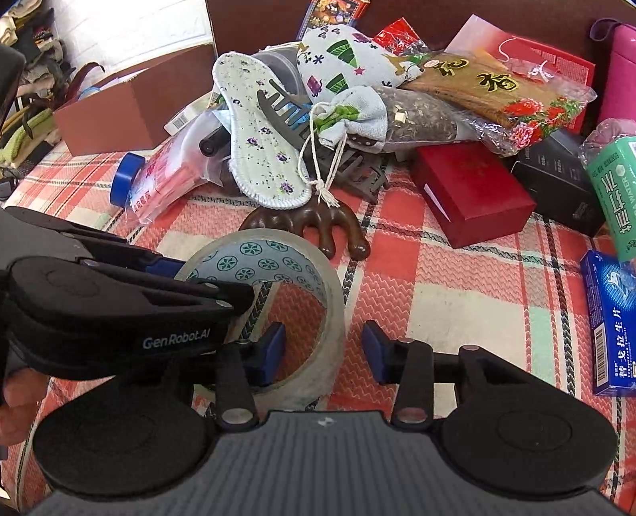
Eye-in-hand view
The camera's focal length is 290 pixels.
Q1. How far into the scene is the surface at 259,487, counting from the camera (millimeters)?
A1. Looks like 38 mm.

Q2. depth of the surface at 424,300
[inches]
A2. About 6.7 in.

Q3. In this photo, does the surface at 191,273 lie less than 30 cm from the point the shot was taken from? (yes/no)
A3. yes

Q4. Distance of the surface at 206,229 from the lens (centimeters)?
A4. Roughly 22.6 cm from the viewpoint.

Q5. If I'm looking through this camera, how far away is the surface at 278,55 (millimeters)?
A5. 271 mm.

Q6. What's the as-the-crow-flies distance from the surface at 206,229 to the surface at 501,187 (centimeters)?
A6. roughly 22.7 cm

